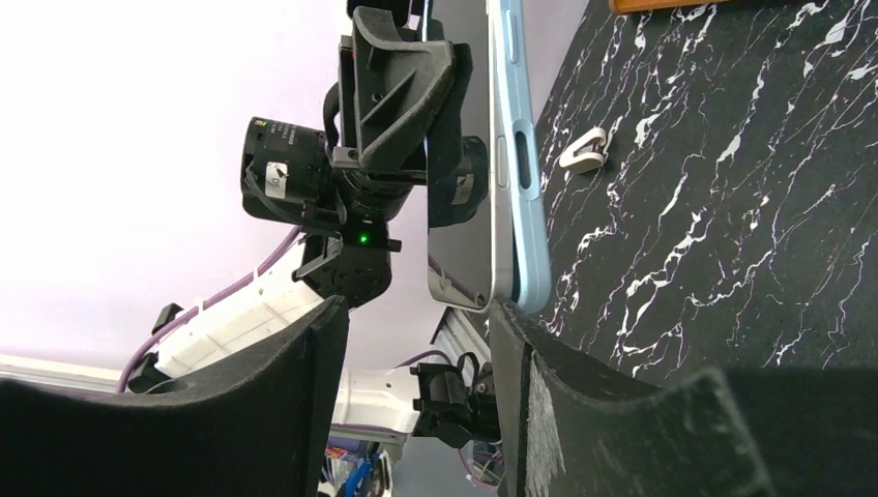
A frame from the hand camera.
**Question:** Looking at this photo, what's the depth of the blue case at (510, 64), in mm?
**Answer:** Its depth is about 148 mm.

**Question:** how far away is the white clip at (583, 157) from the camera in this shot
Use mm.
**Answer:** Its depth is about 580 mm.

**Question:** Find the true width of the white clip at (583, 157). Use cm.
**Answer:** Maybe 5.7 cm.

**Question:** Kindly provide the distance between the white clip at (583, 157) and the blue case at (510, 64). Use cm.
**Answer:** 46.6 cm or so.

